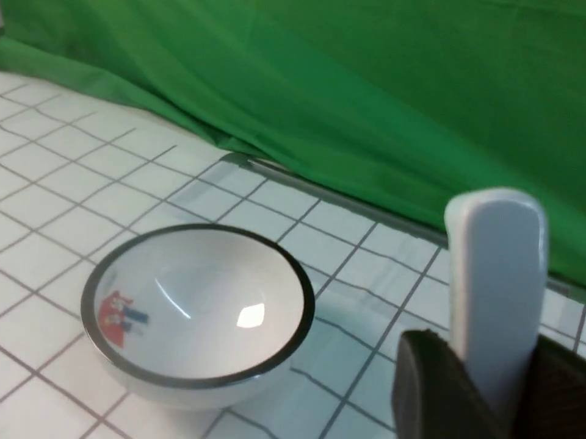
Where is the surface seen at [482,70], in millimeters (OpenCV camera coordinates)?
(119, -94, 358)

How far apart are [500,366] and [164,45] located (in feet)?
1.455

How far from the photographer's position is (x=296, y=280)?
0.934 ft

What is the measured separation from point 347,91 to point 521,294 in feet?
1.071

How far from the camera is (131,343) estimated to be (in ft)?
0.927

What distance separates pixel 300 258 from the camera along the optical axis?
37.4 centimetres

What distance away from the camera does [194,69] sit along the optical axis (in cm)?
47.5

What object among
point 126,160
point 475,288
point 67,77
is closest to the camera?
point 475,288

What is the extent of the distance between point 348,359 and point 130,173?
0.240 meters

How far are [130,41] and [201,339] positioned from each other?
0.325m

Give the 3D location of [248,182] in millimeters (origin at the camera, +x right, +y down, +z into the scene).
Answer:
(-36, -30, 442)

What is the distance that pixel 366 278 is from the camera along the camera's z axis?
0.364m

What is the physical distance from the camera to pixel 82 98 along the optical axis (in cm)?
54.2

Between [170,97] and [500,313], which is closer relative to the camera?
[500,313]

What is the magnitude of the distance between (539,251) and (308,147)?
353 millimetres

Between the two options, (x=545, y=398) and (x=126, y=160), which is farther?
(x=126, y=160)

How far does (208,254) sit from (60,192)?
0.169m

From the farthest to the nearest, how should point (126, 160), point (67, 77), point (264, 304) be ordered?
point (67, 77)
point (126, 160)
point (264, 304)

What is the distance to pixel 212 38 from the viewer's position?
0.450 meters

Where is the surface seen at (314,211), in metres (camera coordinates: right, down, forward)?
(0.016, -0.006, 0.417)

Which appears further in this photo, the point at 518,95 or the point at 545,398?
the point at 518,95

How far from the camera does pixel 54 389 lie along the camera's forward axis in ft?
0.914

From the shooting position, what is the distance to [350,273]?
36.7 cm
